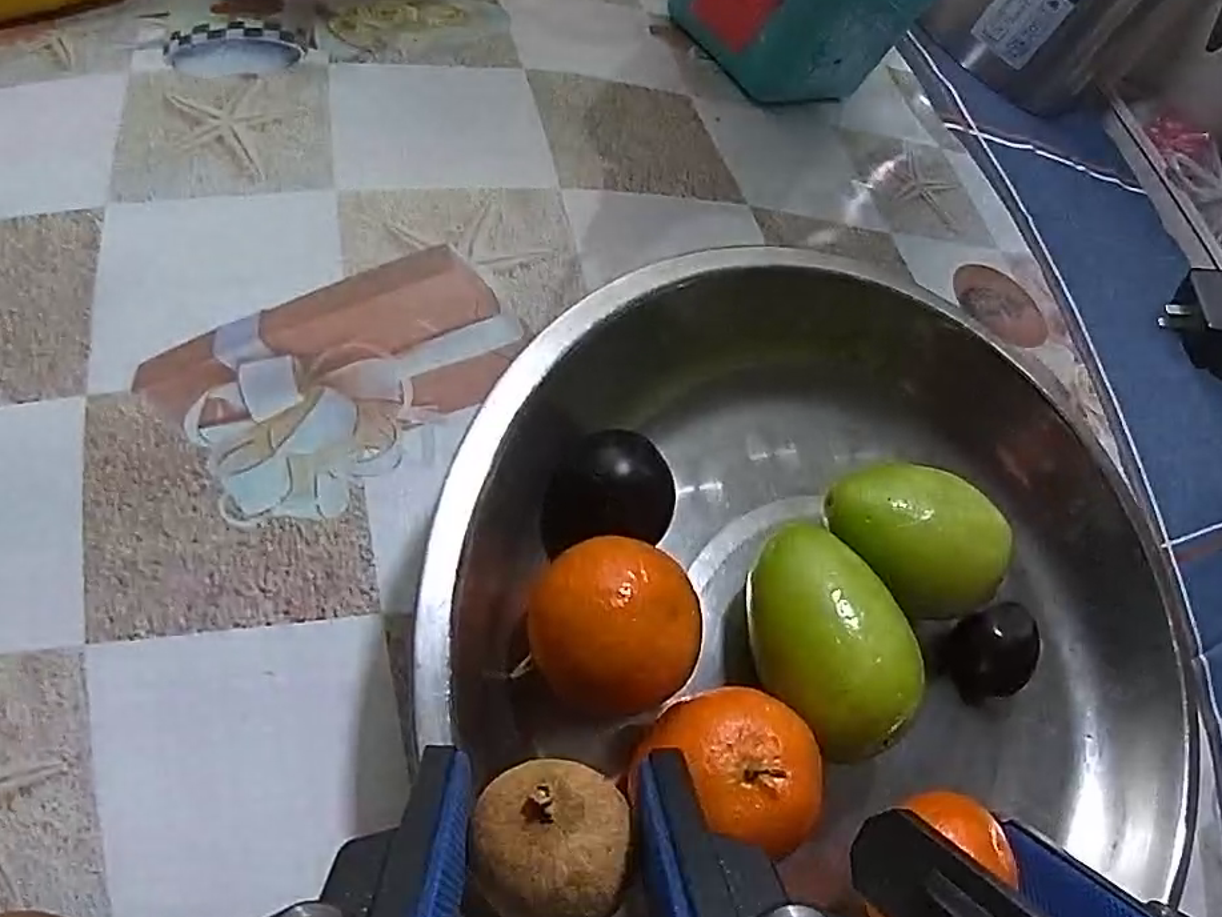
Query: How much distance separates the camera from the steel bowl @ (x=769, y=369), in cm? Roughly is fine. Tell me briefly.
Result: The steel bowl @ (x=769, y=369) is at a depth of 22 centimeters.
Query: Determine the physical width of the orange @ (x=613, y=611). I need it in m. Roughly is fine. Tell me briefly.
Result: The orange @ (x=613, y=611) measures 0.04 meters across.
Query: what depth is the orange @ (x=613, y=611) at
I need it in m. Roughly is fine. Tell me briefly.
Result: The orange @ (x=613, y=611) sits 0.16 meters from the camera.
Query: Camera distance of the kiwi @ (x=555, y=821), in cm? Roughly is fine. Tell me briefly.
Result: The camera is separated from the kiwi @ (x=555, y=821) by 11 centimeters.
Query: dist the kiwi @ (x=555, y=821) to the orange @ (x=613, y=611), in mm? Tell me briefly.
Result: The actual distance between the kiwi @ (x=555, y=821) and the orange @ (x=613, y=611) is close to 59 millimeters.
